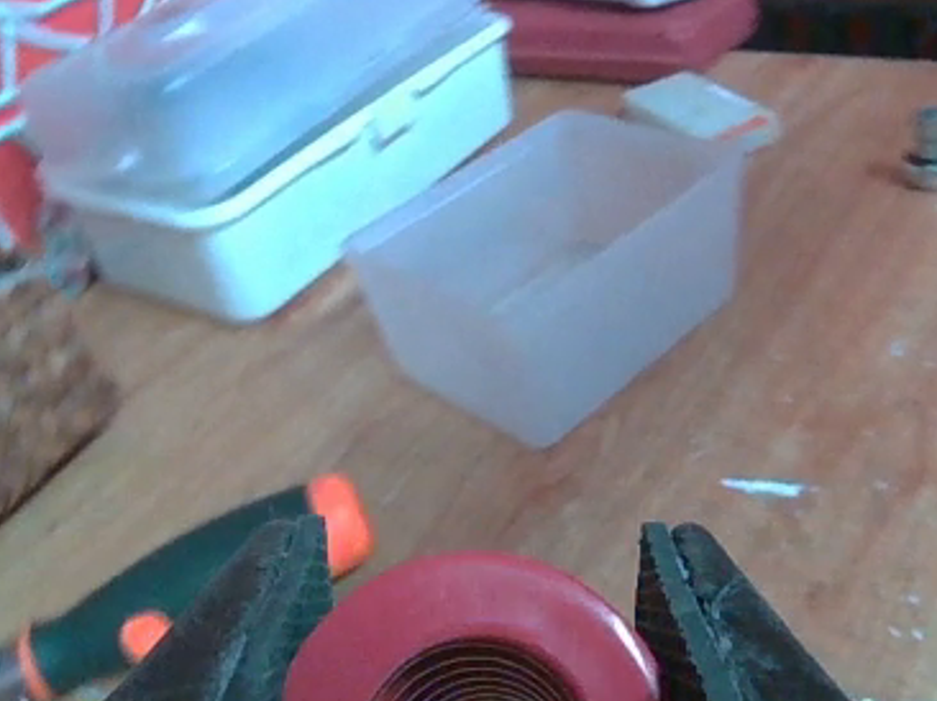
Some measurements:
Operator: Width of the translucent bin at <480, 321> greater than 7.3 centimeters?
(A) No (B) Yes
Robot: B
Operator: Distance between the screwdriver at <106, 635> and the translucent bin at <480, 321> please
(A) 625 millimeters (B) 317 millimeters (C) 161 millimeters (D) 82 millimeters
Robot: C
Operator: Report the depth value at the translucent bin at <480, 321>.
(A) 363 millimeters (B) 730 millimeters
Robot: A
